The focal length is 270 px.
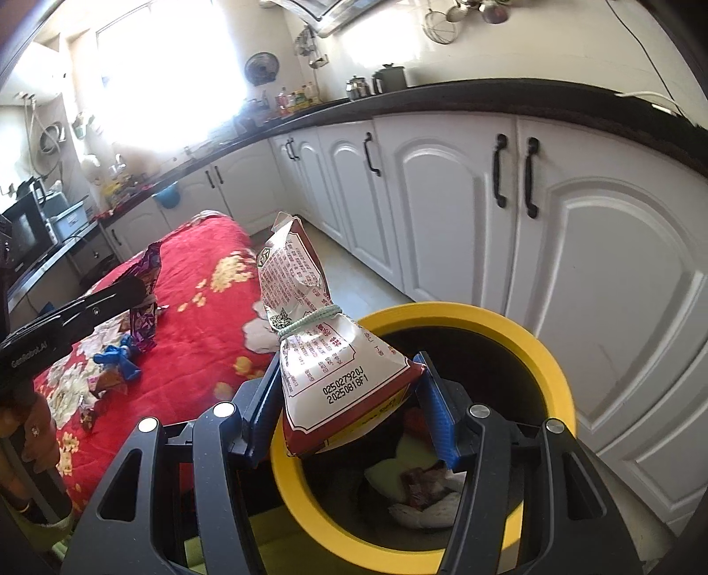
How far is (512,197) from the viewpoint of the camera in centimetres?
37.1

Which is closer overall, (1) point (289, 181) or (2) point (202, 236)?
(2) point (202, 236)

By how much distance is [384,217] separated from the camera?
811 mm

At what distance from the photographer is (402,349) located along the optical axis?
12.46 inches

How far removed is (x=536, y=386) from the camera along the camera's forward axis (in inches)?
8.09

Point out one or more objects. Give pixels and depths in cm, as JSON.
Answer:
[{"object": "red-and-white tied paper bag", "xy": [323, 354], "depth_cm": 9.6}, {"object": "scraps", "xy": [421, 491], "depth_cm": 30.3}, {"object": "yellow-rimmed bin", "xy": [537, 362], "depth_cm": 20.9}]

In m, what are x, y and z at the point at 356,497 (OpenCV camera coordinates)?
(0.007, 0.321, 0.330)

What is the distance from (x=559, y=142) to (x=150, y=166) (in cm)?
246.8

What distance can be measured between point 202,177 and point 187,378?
1635 millimetres

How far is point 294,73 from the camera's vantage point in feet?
5.596

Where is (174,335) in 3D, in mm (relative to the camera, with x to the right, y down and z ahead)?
(-222, 57, 285)

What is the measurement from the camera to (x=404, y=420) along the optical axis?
0.383m

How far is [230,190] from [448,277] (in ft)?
4.904

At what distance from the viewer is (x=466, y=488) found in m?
0.052

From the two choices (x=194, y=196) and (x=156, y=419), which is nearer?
(x=156, y=419)

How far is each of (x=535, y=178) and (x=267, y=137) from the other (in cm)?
166.5

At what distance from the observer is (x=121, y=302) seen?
0.402 feet

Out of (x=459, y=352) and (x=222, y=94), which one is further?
(x=222, y=94)
